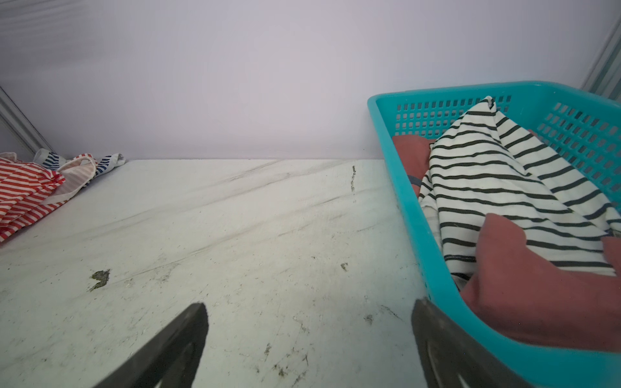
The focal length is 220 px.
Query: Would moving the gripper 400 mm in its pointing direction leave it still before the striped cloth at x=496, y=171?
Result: nope
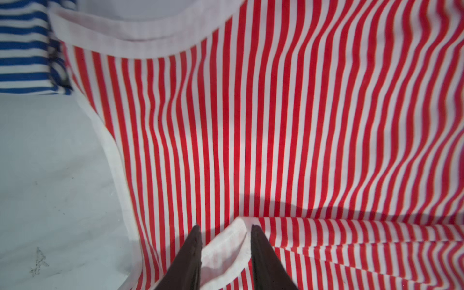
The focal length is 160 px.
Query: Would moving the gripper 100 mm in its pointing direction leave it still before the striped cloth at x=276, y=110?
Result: nope
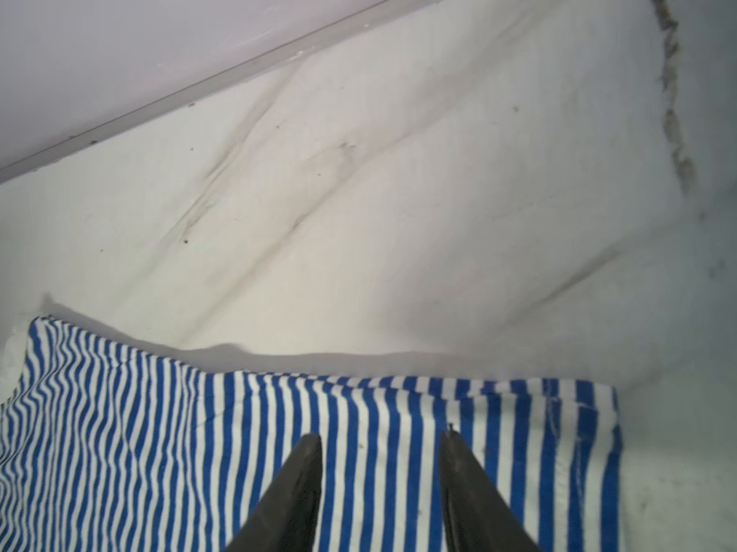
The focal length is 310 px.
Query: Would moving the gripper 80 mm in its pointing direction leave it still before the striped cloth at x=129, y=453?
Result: nope
